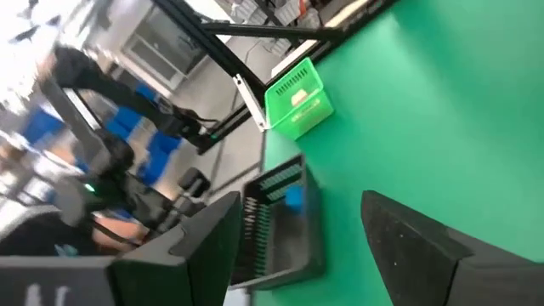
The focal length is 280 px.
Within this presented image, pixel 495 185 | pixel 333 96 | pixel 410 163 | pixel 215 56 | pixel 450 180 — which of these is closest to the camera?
pixel 495 185

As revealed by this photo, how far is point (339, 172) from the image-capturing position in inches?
14.54

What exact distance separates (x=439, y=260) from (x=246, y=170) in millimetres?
2323

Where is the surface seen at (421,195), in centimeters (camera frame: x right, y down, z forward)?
(14.5, 3.9, 26.8)

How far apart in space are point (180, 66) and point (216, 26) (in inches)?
147.32

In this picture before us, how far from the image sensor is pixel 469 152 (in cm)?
25.8

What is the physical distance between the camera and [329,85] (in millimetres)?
528

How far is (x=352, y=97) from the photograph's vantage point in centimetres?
45.0

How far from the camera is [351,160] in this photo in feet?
1.202

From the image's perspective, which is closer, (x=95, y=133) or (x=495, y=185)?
(x=495, y=185)

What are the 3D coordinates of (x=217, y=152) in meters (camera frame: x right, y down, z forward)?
(-0.644, -0.028, 3.141)

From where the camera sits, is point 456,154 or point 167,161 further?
point 167,161

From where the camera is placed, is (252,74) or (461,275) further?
(252,74)

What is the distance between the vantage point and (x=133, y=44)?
3658mm

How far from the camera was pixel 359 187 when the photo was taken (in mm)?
329

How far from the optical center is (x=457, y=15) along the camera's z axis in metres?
0.384

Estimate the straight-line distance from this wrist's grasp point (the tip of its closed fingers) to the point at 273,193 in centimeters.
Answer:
30.2

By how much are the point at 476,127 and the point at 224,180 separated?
2388 millimetres

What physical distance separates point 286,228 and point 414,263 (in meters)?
0.313

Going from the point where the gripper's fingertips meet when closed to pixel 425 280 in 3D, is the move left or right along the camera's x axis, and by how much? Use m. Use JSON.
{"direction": "right", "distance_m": 0.026}

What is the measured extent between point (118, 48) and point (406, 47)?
4.149 m

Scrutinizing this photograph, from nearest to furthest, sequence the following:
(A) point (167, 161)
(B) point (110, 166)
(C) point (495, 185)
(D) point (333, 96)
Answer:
(C) point (495, 185) → (B) point (110, 166) → (D) point (333, 96) → (A) point (167, 161)

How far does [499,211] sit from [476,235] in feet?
0.086

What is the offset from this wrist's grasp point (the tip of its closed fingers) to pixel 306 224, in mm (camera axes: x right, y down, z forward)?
(24, 56, 182)

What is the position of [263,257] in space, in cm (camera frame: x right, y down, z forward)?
(-1.3, 13.6, 36.0)

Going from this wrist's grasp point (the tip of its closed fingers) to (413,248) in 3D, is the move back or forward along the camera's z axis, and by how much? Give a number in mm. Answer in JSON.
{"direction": "back", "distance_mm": 39}

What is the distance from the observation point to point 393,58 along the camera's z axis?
17.06 inches
